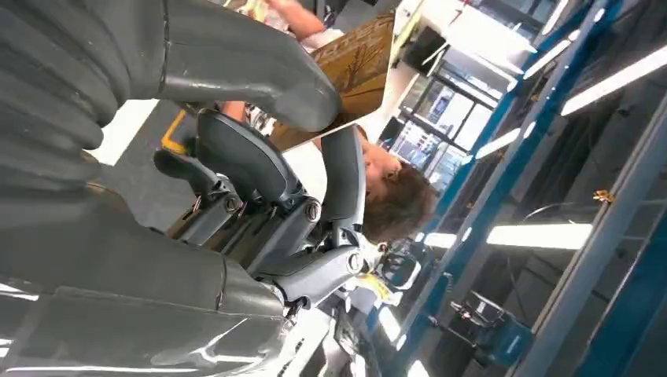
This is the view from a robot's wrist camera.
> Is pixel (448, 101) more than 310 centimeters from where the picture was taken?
Yep
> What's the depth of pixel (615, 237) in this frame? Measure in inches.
~79.9 inches
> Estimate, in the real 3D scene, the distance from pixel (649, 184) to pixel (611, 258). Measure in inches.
~19.6 inches
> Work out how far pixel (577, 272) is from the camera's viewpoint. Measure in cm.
~203.7 centimeters
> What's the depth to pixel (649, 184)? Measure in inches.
~79.7 inches
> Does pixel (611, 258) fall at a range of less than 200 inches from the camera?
Yep
